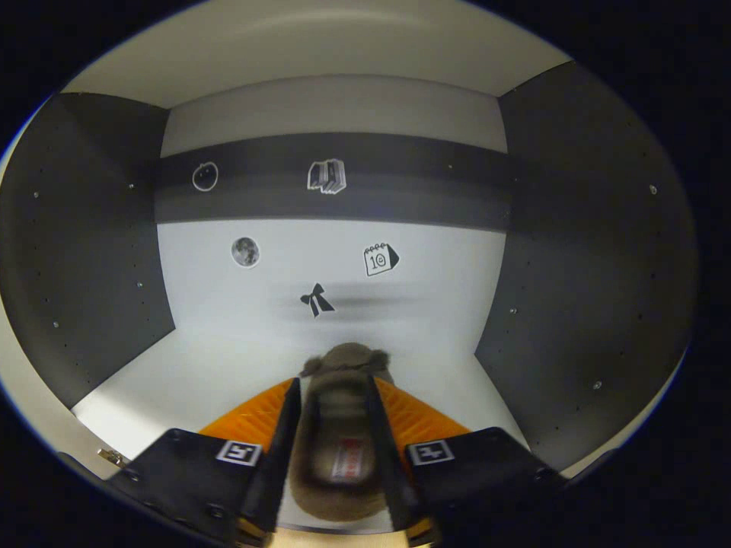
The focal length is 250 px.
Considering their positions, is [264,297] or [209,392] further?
[264,297]

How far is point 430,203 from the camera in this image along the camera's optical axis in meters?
0.282

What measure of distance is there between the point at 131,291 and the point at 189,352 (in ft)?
0.458

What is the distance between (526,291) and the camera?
23.7 centimetres

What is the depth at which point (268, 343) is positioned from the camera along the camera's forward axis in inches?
13.25

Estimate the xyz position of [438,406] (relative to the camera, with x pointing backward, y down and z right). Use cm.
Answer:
(-24.1, 17.7, 9.4)

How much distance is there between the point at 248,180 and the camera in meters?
0.259

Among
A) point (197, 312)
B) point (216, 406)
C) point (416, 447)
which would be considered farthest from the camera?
point (197, 312)

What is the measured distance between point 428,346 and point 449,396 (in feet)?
0.327

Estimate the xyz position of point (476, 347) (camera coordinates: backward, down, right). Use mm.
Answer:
(-347, 131, 182)

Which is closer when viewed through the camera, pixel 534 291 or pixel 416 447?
pixel 416 447

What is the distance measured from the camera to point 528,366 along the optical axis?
0.679ft

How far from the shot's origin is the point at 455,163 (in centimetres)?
26.3

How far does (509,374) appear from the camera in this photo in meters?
0.239

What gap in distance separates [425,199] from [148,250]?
399 millimetres

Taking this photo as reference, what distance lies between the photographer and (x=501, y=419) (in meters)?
0.204

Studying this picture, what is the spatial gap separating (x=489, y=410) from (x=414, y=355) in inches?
6.08

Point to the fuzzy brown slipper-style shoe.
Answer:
(339,426)
